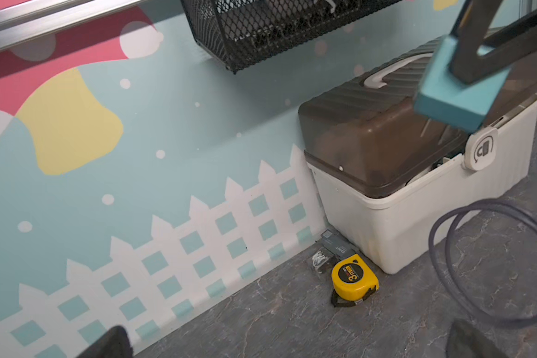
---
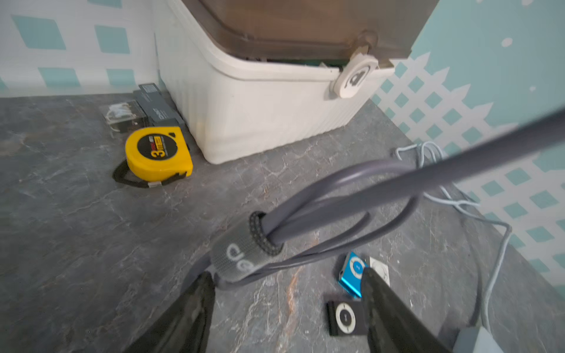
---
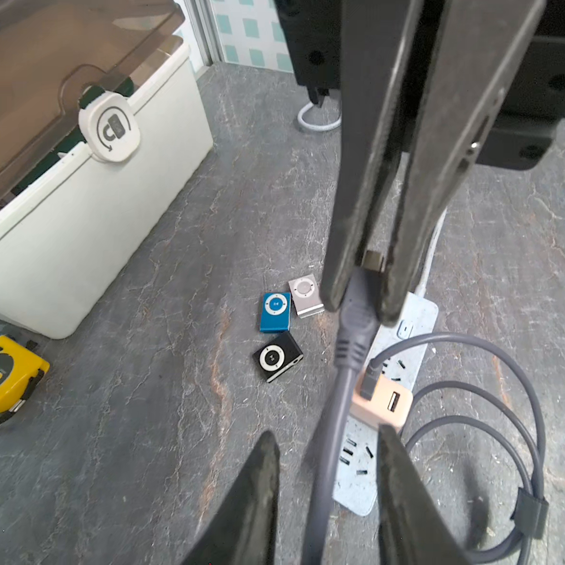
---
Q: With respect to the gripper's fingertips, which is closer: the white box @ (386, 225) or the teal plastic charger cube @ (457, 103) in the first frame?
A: the teal plastic charger cube
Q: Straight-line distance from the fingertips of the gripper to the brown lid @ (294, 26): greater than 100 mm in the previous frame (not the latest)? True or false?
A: true
